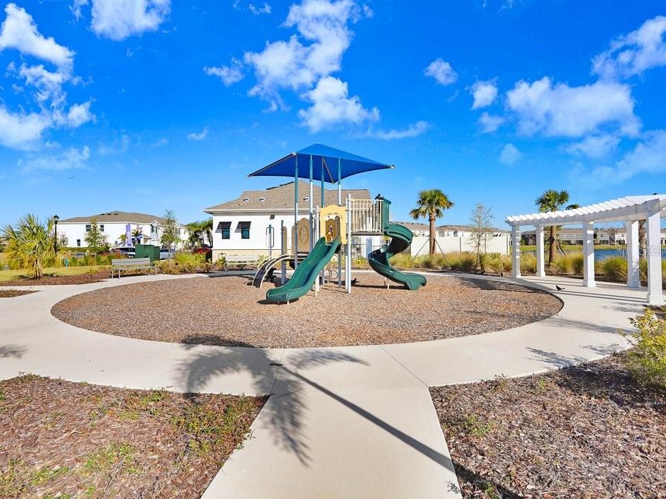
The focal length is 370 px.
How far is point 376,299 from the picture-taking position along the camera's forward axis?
35.2 feet

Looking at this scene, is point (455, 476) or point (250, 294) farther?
point (250, 294)

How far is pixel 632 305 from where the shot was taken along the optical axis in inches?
366

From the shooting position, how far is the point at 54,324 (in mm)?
7285

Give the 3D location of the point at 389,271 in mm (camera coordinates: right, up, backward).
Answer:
(1927, -755, -12834)

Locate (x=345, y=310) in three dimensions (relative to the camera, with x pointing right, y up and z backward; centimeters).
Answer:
(29, -146, -892)

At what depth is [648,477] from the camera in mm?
2514

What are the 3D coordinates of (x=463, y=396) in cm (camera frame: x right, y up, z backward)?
(133, -149, -381)

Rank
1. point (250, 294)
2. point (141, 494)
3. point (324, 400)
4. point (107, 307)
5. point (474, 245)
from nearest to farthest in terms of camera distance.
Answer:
point (141, 494), point (324, 400), point (107, 307), point (250, 294), point (474, 245)

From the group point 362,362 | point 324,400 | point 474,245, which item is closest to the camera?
point 324,400

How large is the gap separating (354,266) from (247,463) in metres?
20.8

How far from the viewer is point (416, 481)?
2470mm

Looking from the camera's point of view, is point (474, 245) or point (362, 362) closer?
point (362, 362)

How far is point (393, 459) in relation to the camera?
8.87 ft

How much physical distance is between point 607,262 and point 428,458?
1722 centimetres

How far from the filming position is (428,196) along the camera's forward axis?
31.2 metres

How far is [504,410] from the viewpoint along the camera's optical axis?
3.48 meters

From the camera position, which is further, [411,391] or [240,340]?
[240,340]

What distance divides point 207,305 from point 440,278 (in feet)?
35.0

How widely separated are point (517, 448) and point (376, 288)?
400 inches

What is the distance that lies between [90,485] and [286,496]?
1319mm

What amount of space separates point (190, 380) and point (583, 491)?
12.3 feet

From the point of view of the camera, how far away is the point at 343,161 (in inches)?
528
